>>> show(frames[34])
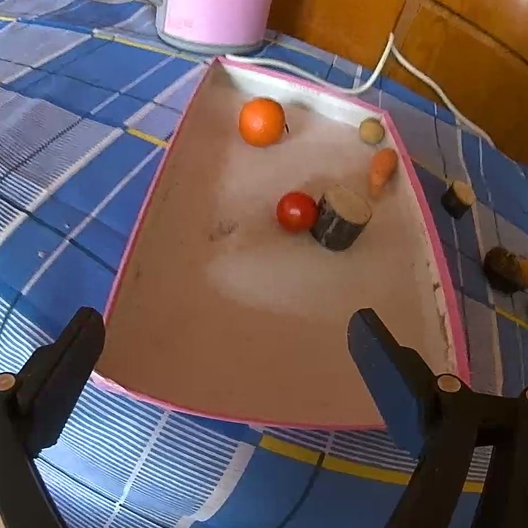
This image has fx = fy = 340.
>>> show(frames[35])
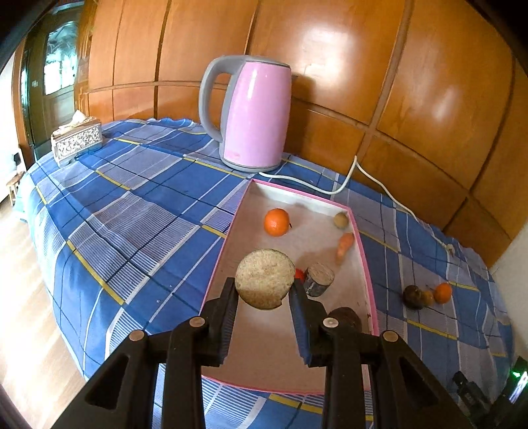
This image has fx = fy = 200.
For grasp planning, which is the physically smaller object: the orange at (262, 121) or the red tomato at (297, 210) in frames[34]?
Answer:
The red tomato.
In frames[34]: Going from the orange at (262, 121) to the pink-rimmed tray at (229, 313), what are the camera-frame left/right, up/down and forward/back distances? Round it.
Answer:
Left 3 centimeters, then down 12 centimeters, then back 7 centimeters.
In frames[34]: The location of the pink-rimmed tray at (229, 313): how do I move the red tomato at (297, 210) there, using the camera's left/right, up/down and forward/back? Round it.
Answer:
Left 4 centimeters, then down 5 centimeters, then back 3 centimeters.
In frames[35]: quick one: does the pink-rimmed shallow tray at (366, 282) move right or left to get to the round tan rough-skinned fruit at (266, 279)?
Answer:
Left.
